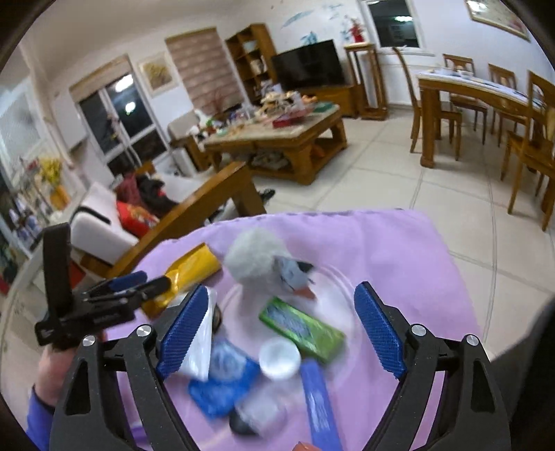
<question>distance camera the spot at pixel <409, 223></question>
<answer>232 mm</answer>
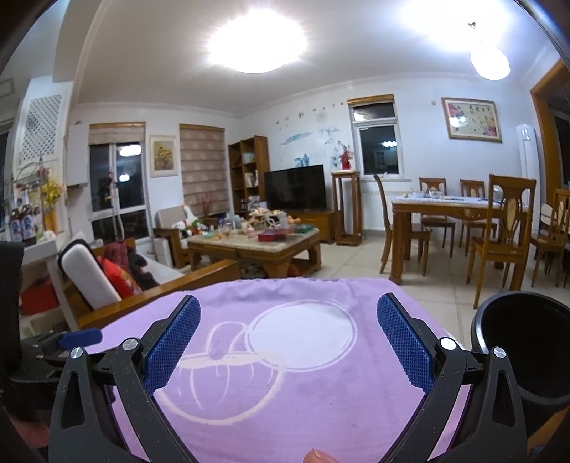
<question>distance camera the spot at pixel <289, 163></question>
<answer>4067 mm</answer>
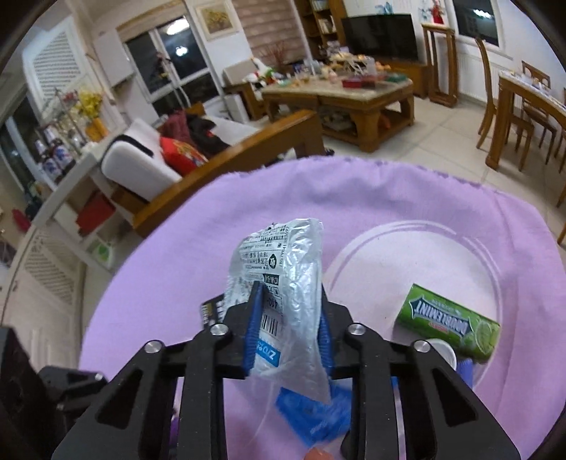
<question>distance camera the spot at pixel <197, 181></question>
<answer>711 mm</answer>
